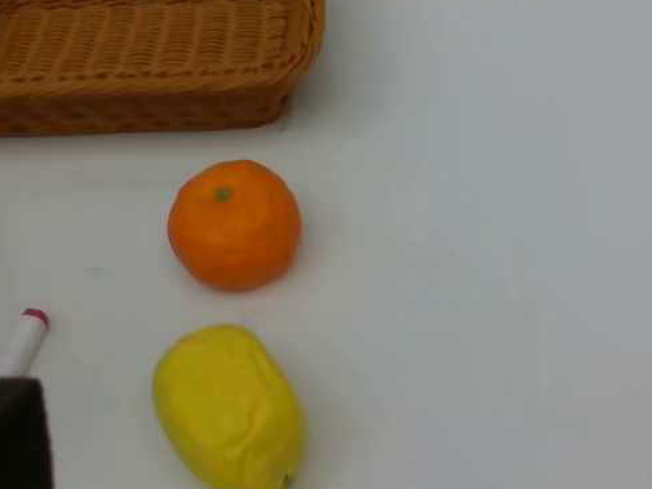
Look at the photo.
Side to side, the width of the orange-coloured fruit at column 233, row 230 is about 7.0 cm.
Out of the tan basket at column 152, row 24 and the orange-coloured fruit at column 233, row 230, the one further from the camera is the tan basket.
